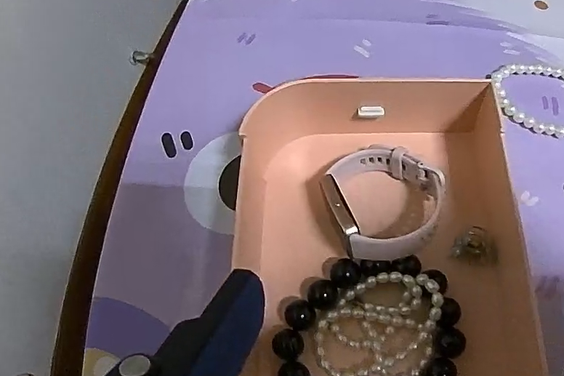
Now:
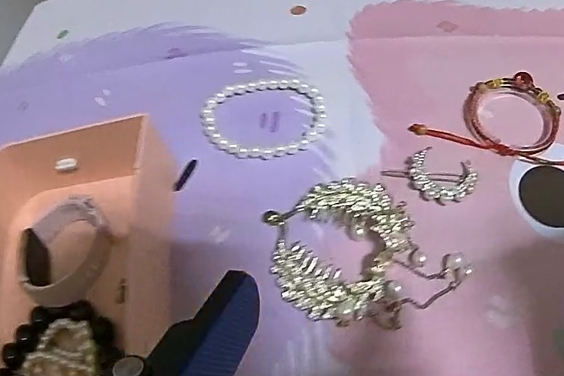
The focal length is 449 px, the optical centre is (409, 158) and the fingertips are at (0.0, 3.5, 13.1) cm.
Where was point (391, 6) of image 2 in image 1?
out of view
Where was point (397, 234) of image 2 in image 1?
out of view
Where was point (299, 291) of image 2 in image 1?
out of view
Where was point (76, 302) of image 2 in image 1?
[406, 257]
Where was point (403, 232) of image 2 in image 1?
out of view
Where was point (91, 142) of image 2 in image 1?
[409, 95]
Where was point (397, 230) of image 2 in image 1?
out of view
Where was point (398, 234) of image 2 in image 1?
out of view
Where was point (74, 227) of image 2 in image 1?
[366, 177]
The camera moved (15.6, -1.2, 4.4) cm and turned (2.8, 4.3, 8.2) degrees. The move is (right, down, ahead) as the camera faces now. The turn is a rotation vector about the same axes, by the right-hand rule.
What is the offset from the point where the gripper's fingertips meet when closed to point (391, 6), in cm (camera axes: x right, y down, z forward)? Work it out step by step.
Same point in image 1: out of view, so can't triangulate
Depth by eye ≈ 34.3 cm
Right of the camera ≈ -1.4 cm
Down from the camera ≈ -12.2 cm
Offset = (right, down, depth) - fingertips = (-1.4, -12.2, 34.3) - (0.0, 3.5, 13.1) = (-1.4, -15.7, 21.2) cm
Between the fingers? no
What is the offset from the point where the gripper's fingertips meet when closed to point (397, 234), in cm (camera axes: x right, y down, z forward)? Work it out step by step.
Same point in image 1: out of view, so can't triangulate
Depth by eye ≈ 21.5 cm
Right of the camera = (x - centre x) × depth / focal length = (397 - 409) × 21.5 / 449 = -0.6 cm
Down from the camera = (y - centre y) × depth / focal length = (234 - 158) × 21.5 / 449 = 3.6 cm
Offset = (right, down, depth) - fingertips = (-0.6, 3.6, 21.5) - (0.0, 3.5, 13.1) = (-0.6, 0.1, 8.4) cm
Between the fingers? no
